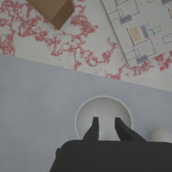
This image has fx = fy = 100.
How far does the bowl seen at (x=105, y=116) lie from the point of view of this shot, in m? About 0.195 m
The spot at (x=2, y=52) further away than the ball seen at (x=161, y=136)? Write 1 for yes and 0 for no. 1
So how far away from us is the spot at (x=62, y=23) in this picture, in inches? About 7.4 in
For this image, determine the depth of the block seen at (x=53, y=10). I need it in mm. About 161 mm
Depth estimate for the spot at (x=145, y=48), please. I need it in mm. About 168 mm
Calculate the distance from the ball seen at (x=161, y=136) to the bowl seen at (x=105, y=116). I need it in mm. About 94 mm
